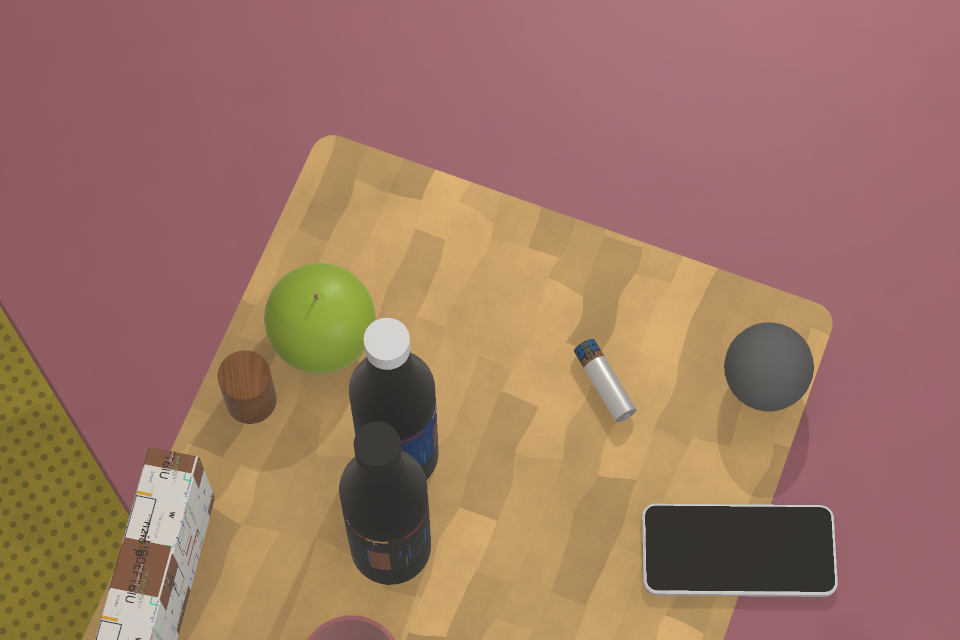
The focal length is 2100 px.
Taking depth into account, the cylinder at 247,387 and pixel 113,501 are 1.03 meters apart.
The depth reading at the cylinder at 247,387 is 1.54 meters.
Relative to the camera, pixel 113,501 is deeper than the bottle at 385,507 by 1.13 meters.
